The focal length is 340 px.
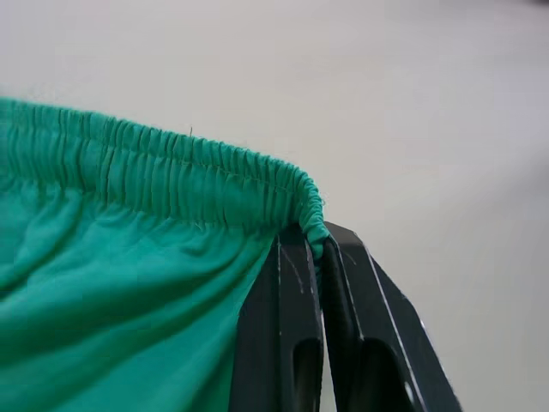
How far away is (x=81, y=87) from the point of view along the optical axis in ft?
0.486

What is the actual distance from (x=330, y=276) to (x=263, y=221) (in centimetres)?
3.3

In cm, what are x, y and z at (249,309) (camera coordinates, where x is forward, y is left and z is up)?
(6.1, 0.4, -1.9)

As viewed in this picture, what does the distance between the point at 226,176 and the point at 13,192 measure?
71 mm

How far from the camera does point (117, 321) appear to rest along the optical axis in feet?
0.292

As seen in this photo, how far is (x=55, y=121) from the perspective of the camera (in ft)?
0.333

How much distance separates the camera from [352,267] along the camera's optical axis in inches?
2.66

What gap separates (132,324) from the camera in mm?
89

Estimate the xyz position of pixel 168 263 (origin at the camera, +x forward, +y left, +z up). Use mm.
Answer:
(96, 30, -17)

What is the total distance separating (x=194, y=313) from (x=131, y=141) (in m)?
0.054

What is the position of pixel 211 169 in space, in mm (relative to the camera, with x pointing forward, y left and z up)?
(96, 18, 10)

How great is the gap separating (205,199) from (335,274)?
49 mm

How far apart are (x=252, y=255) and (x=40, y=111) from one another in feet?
0.259

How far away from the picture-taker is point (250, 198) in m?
0.097

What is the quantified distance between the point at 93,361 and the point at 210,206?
51 mm

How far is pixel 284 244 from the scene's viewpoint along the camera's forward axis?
73mm

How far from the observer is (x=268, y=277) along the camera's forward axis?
66 mm

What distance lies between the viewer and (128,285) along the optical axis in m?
0.090
